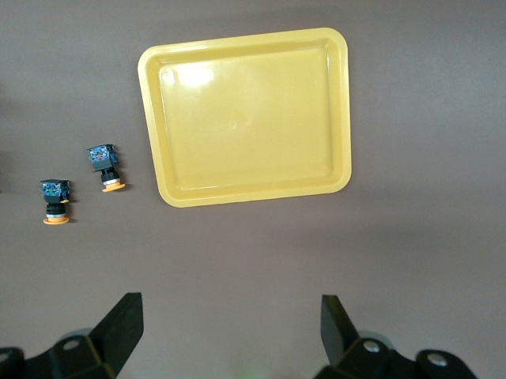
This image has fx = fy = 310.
Q: For the hand to aim right at the yellow tray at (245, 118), up or down according to its camera? Format: JSON
A: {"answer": "up"}
Q: how far is the yellow tray in front of gripper along the direction its pointing
Use centimeters. Format: JSON
A: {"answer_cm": 38.1}
